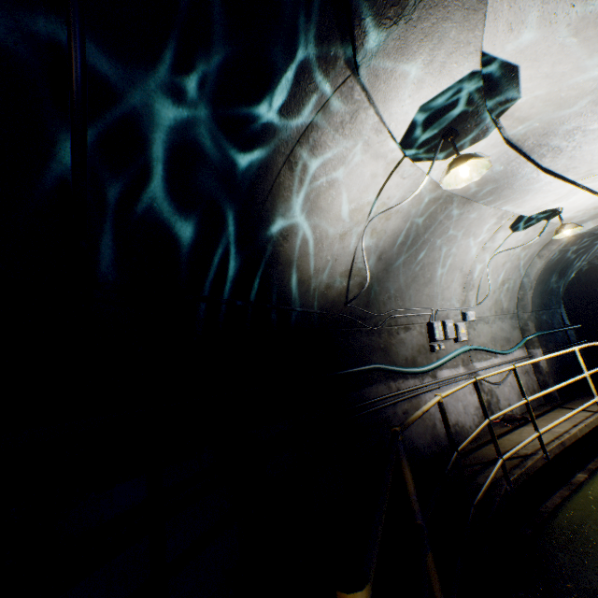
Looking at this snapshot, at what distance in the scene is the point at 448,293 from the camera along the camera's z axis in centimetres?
625

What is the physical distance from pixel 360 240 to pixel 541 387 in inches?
268

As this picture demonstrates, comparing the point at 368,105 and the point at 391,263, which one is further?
the point at 391,263

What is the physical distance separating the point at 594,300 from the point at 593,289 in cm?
43

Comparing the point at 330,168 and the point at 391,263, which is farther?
the point at 391,263

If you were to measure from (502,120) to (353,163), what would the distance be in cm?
163

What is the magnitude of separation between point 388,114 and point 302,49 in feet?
3.35

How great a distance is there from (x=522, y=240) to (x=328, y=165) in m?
5.96

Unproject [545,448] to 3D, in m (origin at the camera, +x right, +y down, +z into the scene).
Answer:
(3.53, 2.15, 4.28)

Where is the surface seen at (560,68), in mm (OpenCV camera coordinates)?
(2148, -1894, 2459)

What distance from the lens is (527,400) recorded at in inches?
175

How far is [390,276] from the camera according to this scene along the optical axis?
5.12 m

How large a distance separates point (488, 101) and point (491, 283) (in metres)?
5.21

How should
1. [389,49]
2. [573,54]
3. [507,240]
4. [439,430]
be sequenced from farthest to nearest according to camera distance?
1. [507,240]
2. [439,430]
3. [573,54]
4. [389,49]

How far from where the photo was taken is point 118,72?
4.72 ft

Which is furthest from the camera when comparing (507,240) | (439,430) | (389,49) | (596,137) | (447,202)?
(507,240)

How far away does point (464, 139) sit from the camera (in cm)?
321

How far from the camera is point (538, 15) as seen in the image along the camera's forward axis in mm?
2090

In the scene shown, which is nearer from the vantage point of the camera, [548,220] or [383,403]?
[383,403]

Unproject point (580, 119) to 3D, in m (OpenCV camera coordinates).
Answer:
(2.93, -1.87, 3.11)

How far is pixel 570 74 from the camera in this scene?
8.17 ft

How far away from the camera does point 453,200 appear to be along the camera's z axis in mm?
4625

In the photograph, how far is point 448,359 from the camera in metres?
5.83
